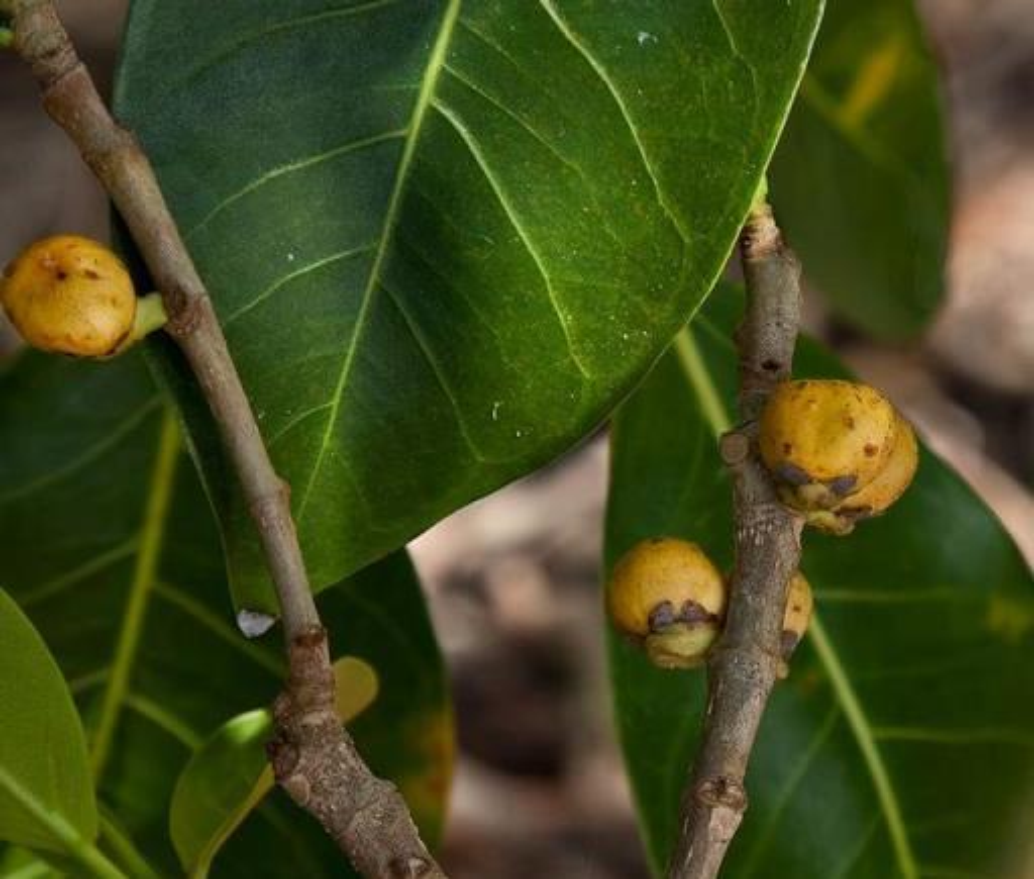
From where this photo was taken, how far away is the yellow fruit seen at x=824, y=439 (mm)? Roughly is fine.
242

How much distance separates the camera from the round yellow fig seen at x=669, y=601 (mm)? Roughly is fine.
253

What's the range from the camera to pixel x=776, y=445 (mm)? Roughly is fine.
245

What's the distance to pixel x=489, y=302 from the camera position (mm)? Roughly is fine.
262

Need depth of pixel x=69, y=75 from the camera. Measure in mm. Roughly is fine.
243

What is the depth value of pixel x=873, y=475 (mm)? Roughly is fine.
249

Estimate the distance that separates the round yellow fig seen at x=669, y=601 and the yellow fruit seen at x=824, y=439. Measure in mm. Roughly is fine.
21

